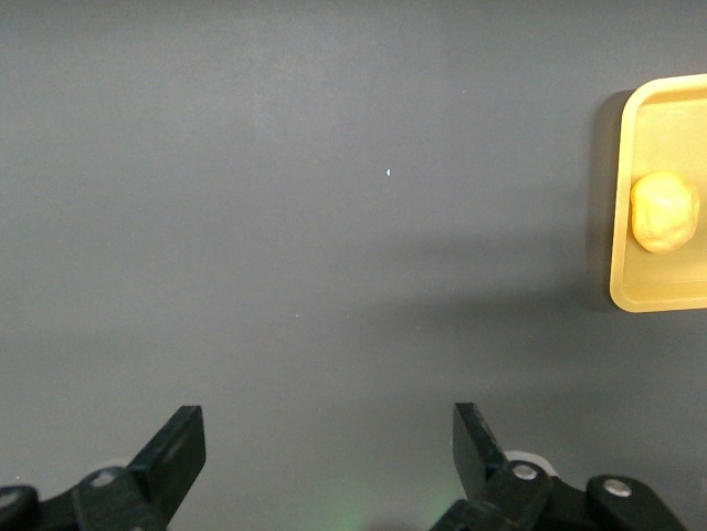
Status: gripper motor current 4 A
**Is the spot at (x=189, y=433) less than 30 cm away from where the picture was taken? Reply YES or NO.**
YES

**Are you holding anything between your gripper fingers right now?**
No, there is nothing between my fingers.

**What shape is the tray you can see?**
Rectangular with rounded corners

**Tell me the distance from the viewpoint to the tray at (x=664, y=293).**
Approximately 51.9 cm

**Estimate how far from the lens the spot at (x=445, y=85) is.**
Approximately 48.1 cm

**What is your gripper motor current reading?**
4 A

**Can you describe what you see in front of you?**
I see a plain grey surface with a yellow tray at the right edge, partly out of view. A lumpy, rounded yellow object sits in the tray. My two black gripper fingers are visible along the bottom.

